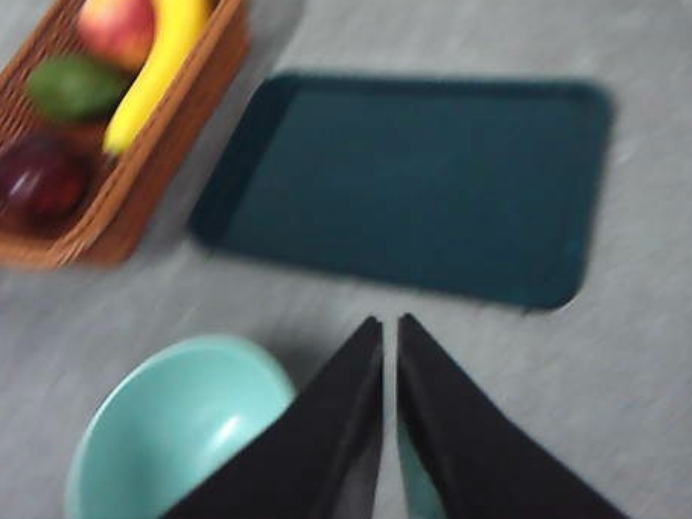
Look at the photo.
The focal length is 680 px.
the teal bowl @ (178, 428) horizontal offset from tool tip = Left by 115 millimeters
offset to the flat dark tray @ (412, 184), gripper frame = Right by 17 millimeters, down by 94 millimeters and forward by 304 millimeters
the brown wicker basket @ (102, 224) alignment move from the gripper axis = Left by 178 millimeters and down by 113 millimeters
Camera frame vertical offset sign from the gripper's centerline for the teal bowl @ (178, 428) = Down
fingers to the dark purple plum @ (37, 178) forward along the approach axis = 347 millimeters
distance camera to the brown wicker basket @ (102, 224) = 430 millimeters
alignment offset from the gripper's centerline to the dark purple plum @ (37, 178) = Left by 246 millimeters and down by 106 millimeters
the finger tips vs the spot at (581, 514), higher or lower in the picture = Higher
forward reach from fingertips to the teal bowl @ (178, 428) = 200 millimeters
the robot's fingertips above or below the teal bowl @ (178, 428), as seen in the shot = Above
